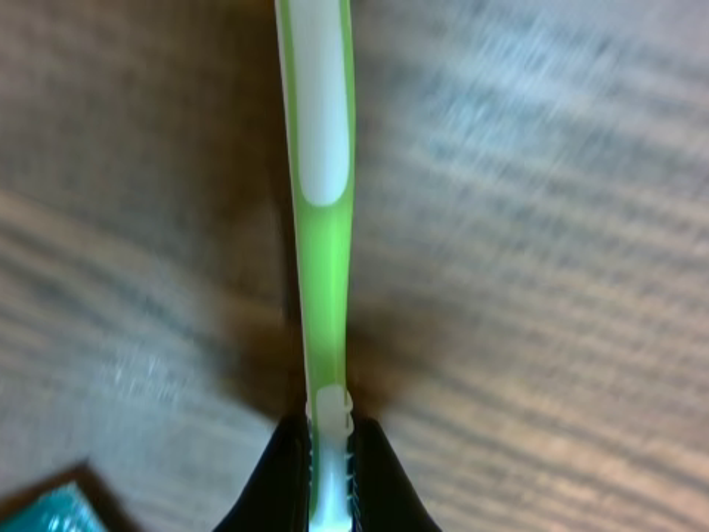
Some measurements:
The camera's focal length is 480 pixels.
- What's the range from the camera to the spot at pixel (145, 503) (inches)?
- 4.0 in
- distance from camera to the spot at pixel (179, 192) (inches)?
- 3.1 in
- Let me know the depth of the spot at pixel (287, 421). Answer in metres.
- 0.088 m
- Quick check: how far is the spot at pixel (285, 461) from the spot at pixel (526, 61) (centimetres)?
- 7.2 cm
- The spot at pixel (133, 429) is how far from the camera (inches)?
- 3.7 in
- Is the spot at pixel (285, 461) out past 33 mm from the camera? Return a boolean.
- true
